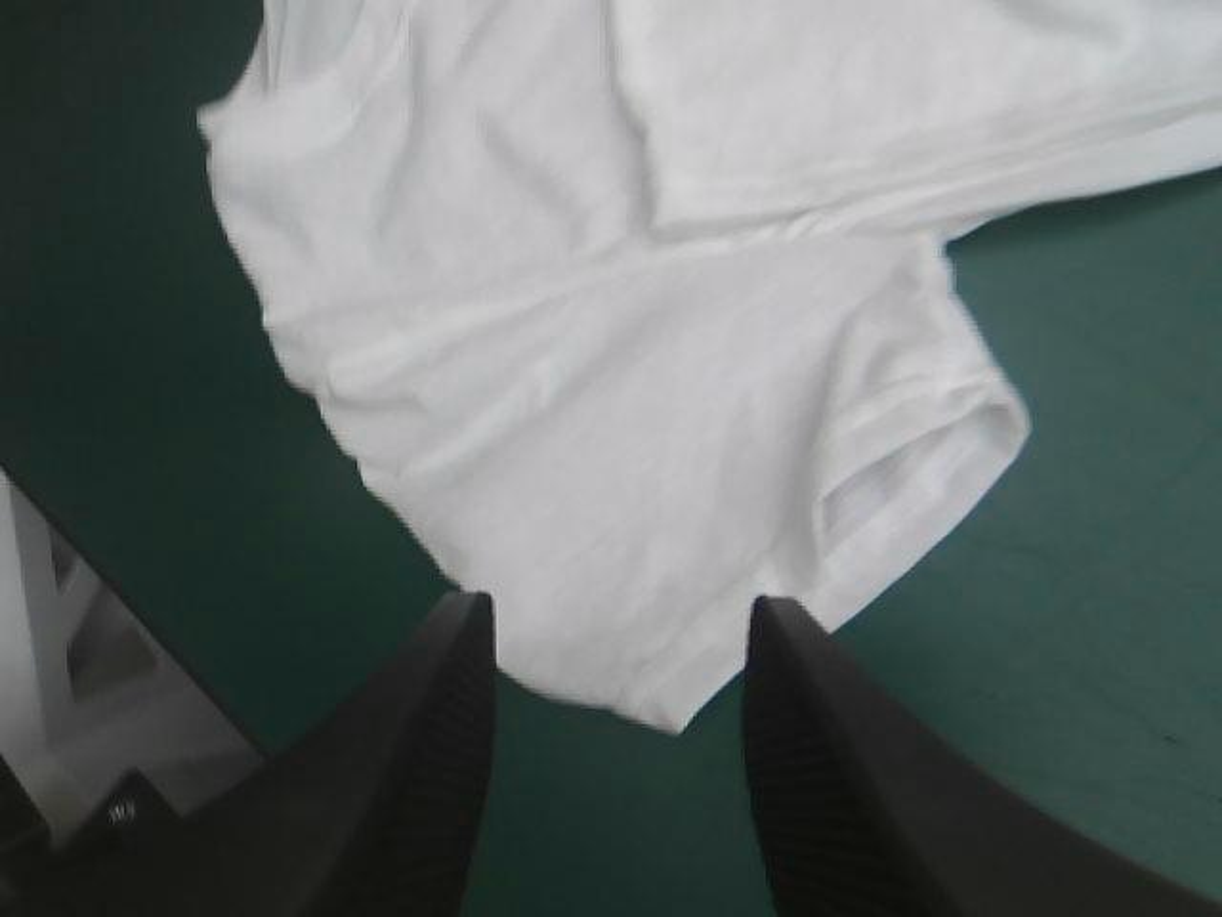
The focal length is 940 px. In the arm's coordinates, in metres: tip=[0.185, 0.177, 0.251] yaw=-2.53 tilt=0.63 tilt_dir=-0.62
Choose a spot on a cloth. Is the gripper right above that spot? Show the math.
Cloth: at (634, 425)
Spot straight below the gripper: (738, 648)
Error right in the image ≈ -0.033 m
Error up in the image ≈ 0.068 m
Image right, in the arm's axes = (cos(yaw), sin(yaw)) = (cos(-2.53), sin(-2.53)) = (-0.819, -0.574)
Image up, in the arm's axes = (-sin(yaw), cos(yaw)) = (0.574, -0.819)
Move = error right × image right + error up × image up = -0.033 × (-0.819, -0.574) + 0.068 × (0.574, -0.819) = (0.066, -0.037) m
Target = tip + move = (0.185, 0.177) + (0.066, -0.037) = (0.251, 0.140) m
Distance to move = √(0.066² + (-0.037)²) = 0.076 m
Lined up (within 0.02 m)? 0.076 ≥ 0.02, so no
